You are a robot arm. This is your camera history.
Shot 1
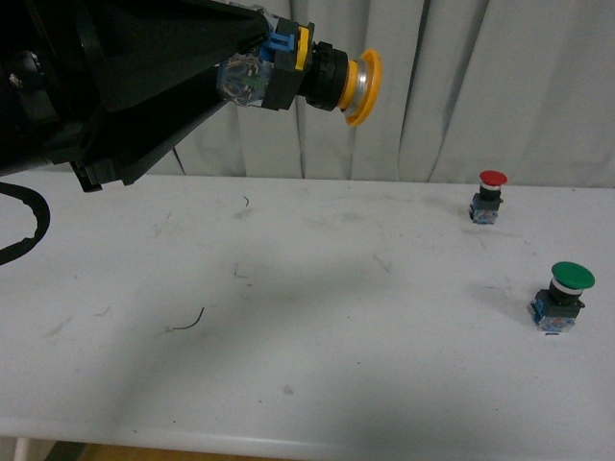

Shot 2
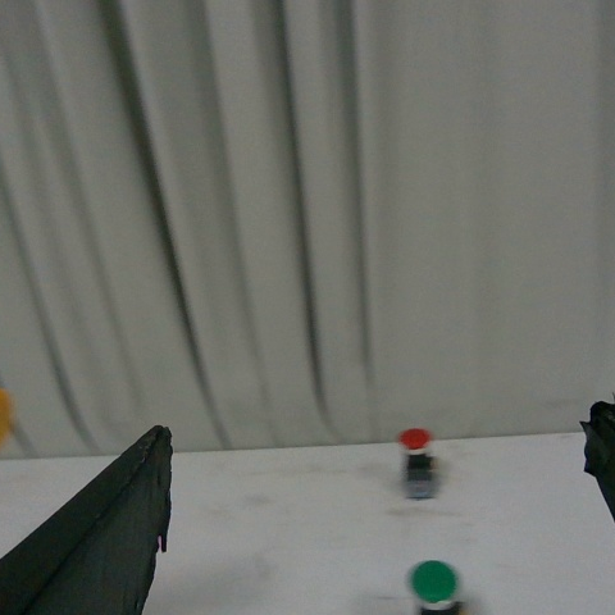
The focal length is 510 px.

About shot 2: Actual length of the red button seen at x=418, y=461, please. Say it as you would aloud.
eighty-three millimetres
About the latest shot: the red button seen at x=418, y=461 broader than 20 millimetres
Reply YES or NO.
YES
